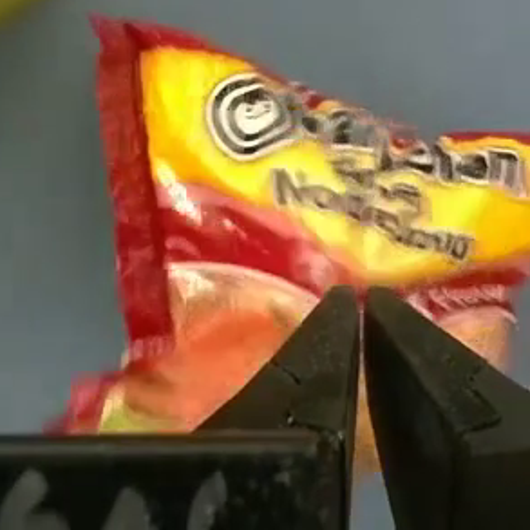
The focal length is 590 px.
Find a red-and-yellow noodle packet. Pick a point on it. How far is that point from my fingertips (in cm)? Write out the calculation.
Where the fingertips would meet: pixel (361, 312), depth ≈ 11.0 cm
Red-and-yellow noodle packet: pixel (288, 198), depth ≈ 13.5 cm
Ahead = object depth - fingertip depth = 13.5 - 11.0 = 2.5 cm
Right of the fingertips ≈ -1.4 cm
Down from the fingertips ≈ -2.2 cm
Total distance = √(ahead² + right² + down²) = √(2.5² + (-1.4)² + (-2.2)²) = 3.6 cm
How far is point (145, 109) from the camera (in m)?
0.134
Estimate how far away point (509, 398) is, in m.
0.065
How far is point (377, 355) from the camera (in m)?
0.088
